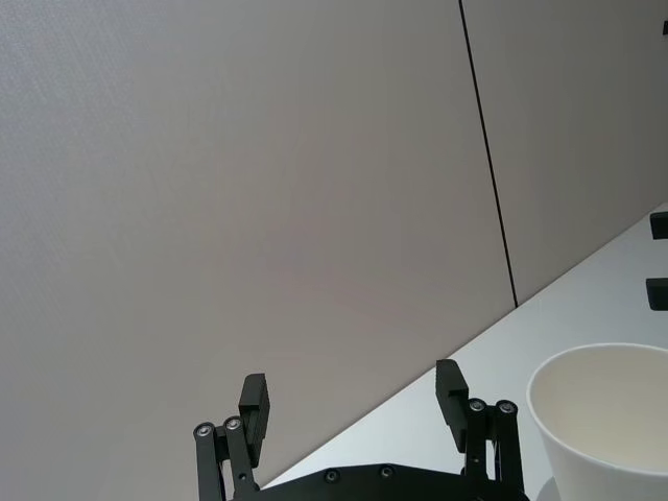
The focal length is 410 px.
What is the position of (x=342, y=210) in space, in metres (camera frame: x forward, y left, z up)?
(0.355, -0.006, 0.029)

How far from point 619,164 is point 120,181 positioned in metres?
0.613

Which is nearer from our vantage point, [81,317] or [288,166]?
[81,317]

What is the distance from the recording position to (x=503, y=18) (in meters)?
0.419

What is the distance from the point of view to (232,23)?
29.3 cm

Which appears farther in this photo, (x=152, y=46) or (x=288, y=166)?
(x=288, y=166)

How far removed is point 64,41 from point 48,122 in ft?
0.165

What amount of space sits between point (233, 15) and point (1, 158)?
0.176 meters

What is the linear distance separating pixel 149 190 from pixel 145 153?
0.025m

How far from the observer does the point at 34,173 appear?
24.8 centimetres

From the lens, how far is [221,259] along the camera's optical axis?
0.309 m

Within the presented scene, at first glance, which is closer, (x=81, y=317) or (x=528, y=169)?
(x=81, y=317)

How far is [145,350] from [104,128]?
5.99 inches

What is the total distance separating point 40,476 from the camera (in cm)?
26.4

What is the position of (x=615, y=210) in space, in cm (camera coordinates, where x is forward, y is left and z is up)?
(57.2, -39.3, 4.8)

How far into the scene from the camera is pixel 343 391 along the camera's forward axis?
376 millimetres

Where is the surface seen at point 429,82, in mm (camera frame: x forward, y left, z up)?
(384, -88, 151)

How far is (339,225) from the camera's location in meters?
0.355

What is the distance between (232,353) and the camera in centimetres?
32.0

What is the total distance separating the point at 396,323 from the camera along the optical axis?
398 millimetres

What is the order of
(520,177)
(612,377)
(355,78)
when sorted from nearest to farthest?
(612,377) → (355,78) → (520,177)

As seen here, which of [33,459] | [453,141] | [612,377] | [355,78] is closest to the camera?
[612,377]
